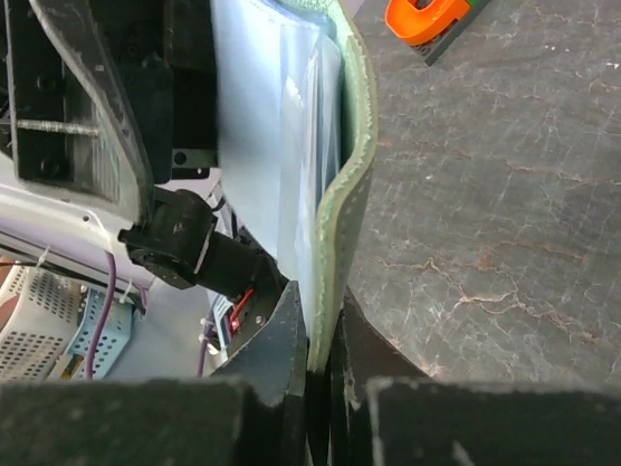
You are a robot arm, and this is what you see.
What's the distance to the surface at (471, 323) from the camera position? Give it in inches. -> about 12.0 in
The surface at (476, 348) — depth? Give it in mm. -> about 294 mm
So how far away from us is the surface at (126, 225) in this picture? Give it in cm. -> about 47.7 cm
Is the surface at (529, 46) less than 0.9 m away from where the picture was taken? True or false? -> true
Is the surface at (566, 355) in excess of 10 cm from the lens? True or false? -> true
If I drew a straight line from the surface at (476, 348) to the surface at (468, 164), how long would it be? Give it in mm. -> about 147 mm
